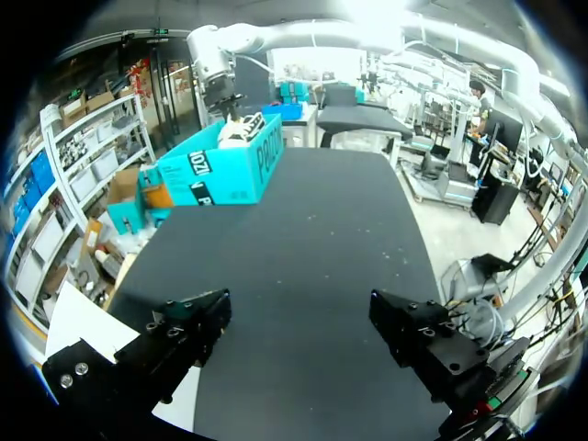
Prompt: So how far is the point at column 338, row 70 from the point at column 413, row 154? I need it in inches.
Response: A string stretched from the point at column 338, row 70 to the point at column 413, row 154 would measure 118 inches.

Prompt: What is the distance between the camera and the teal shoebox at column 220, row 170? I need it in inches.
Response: The depth of the teal shoebox at column 220, row 170 is 17 inches.

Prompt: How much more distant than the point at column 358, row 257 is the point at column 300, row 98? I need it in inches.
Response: Depth-wise, the point at column 300, row 98 exceeds the point at column 358, row 257 by 53 inches.

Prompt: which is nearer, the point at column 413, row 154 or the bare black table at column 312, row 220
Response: Looking at the point at column 413, row 154 and the bare black table at column 312, row 220, the camera sits closer to the bare black table at column 312, row 220.

